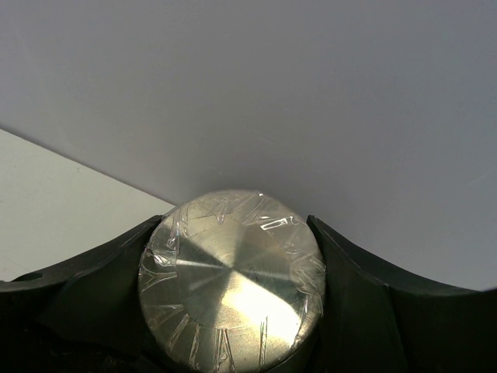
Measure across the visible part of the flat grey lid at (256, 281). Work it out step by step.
Actual size ≈ 6.6 cm
Endpoints: (138, 281), (324, 281)
Size in pixels = 324 - 138 = 186 px
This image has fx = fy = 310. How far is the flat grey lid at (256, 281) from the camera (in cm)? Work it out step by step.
Depth = focal length * actual size / size in pixels = 310 * 6.6 / 186 = 11.0 cm
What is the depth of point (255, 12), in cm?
16.7
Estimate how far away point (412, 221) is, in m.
0.221
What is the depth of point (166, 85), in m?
0.230
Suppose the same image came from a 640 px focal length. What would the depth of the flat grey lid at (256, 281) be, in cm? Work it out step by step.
Depth = focal length * actual size / size in pixels = 640 * 6.6 / 186 = 22.7 cm
